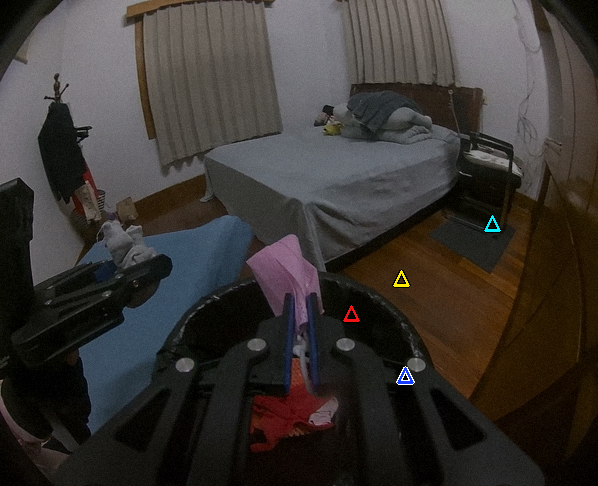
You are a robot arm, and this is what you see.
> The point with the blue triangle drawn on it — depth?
The camera depth at the point with the blue triangle drawn on it is 2.5 inches.
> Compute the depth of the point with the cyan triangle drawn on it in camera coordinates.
The point with the cyan triangle drawn on it appears at a camera distance of 47.8 inches.
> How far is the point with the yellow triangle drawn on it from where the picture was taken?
The point with the yellow triangle drawn on it sits 39.6 inches from the camera.
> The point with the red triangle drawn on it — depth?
From the lens, the point with the red triangle drawn on it is about 12.6 inches away.
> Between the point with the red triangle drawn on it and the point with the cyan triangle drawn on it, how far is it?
Measured in 3D, the distance from the point with the cyan triangle drawn on it to the point with the red triangle drawn on it is 63.4 inches.
